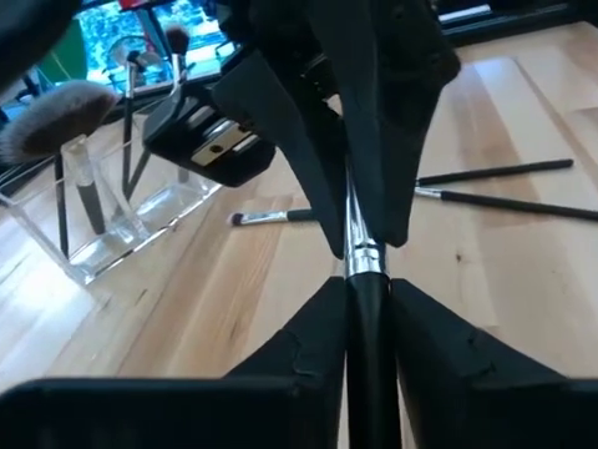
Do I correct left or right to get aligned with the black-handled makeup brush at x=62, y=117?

Left.

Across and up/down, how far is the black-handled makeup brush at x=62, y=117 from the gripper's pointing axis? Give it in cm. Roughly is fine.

18 cm to the left, 4 cm up.

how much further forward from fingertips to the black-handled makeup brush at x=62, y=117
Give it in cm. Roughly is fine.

16 cm.

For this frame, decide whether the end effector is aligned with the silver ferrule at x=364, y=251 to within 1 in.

Yes.

